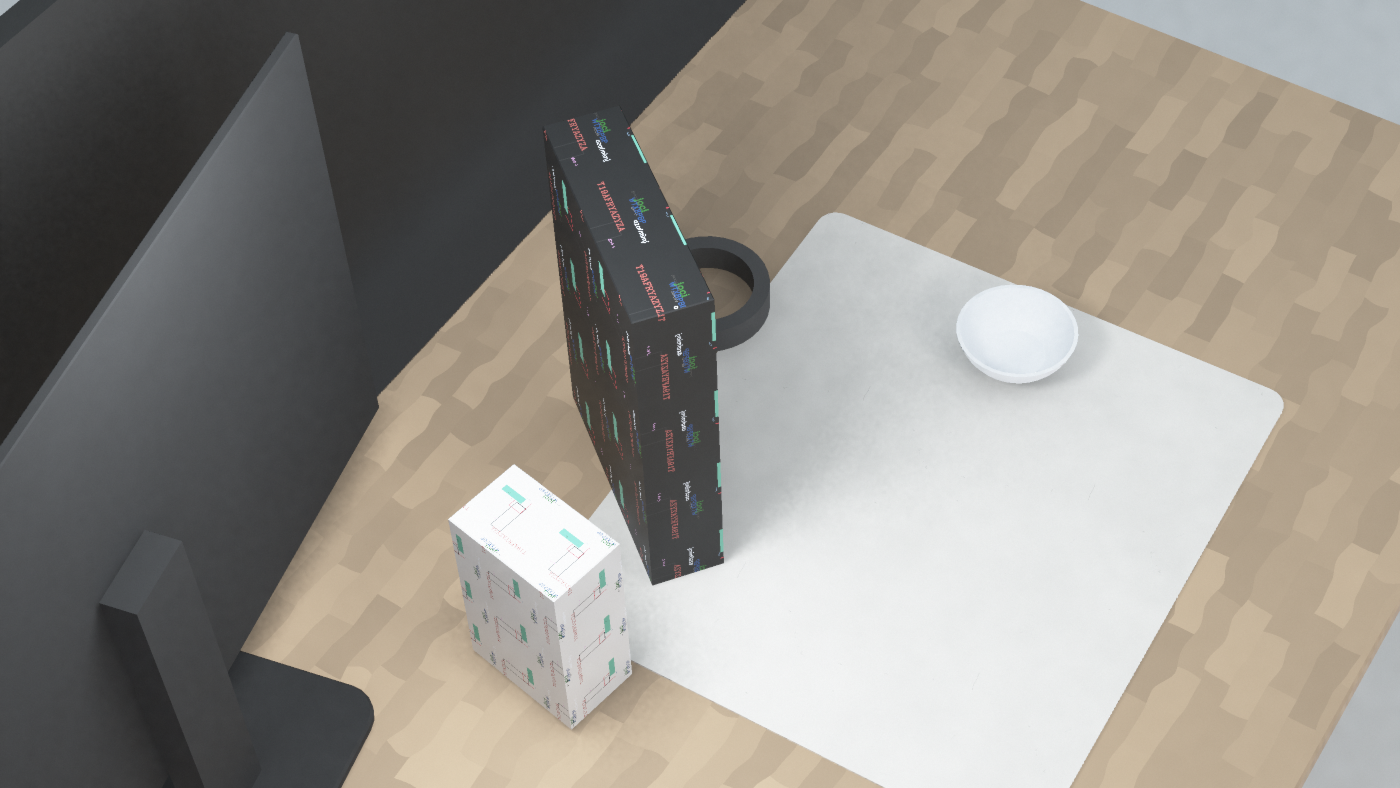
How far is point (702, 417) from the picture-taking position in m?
1.557

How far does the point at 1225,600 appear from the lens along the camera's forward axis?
1.667 metres

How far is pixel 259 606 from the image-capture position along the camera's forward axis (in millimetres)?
1584

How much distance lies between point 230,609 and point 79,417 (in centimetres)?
29.1

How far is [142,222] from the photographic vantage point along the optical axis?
158.8cm

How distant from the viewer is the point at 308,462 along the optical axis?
160.1 centimetres

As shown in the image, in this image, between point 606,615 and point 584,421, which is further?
point 584,421

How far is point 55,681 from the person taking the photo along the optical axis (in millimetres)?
1332

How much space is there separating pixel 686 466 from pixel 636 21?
0.629m

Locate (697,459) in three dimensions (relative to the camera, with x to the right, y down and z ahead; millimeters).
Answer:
(-2, 45, 1590)

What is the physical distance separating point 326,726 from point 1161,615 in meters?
0.592

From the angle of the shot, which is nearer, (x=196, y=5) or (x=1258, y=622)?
(x=196, y=5)

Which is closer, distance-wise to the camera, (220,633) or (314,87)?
(220,633)

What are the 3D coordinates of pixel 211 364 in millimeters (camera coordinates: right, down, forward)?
(-297, -18, 1419)

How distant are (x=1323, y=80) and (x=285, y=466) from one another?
1765 mm

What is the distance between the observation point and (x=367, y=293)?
1885mm

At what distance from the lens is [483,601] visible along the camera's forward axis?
158.1 centimetres
